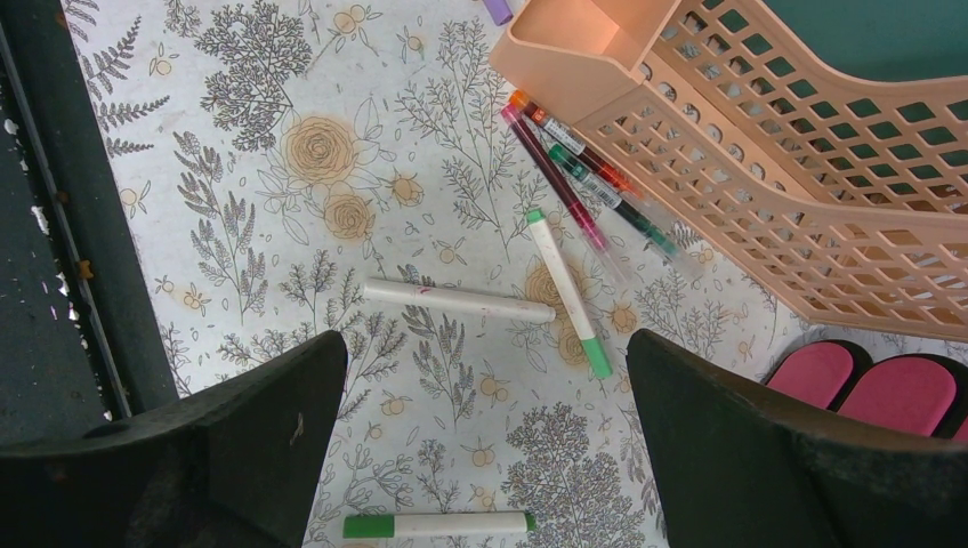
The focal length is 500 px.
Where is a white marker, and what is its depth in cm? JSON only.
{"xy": [392, 291], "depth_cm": 29.3}
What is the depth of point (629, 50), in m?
0.28
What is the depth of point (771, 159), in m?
0.37
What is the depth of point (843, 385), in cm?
32.3
